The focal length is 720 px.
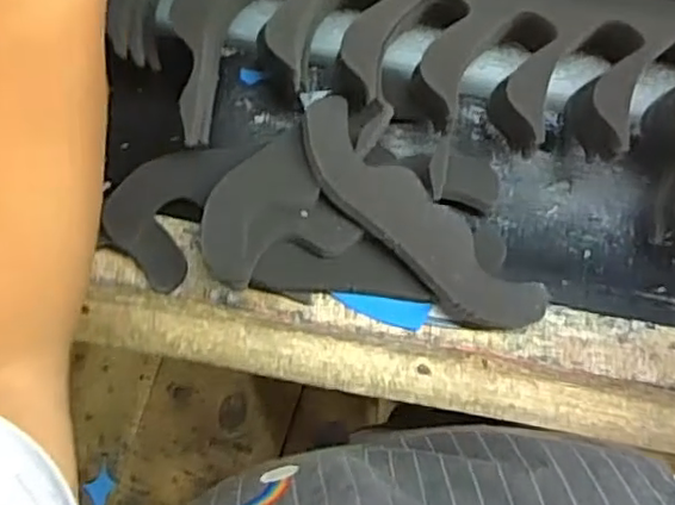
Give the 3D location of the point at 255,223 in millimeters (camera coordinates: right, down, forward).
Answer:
(-53, -19, 462)

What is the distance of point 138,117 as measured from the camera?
1.799 ft

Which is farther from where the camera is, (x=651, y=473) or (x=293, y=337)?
(x=293, y=337)

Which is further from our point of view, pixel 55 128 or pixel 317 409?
pixel 317 409

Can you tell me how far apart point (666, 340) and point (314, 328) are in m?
0.25

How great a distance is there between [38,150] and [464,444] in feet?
0.76

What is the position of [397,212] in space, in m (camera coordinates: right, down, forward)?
(0.040, -0.027, 0.481)

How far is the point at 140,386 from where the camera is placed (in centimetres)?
135.6

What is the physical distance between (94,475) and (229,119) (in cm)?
102.2

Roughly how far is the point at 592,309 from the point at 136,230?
32.3 cm

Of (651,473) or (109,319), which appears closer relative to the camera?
(651,473)

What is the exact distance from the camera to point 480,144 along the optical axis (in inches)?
21.49

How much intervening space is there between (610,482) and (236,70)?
39.8 cm

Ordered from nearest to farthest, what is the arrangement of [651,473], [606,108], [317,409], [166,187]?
[651,473] → [606,108] → [166,187] → [317,409]

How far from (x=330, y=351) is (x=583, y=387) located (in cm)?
17.1

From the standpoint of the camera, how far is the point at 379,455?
33.9 centimetres

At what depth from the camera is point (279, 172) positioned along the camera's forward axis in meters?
0.49

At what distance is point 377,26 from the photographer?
1.493 ft

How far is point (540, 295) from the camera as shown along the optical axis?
49.5 centimetres

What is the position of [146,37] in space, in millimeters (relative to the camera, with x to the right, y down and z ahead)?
(-131, -148, 491)

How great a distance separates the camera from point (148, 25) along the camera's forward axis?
1.607 feet

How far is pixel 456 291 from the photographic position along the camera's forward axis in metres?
0.47

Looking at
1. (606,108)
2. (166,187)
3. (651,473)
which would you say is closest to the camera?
(651,473)
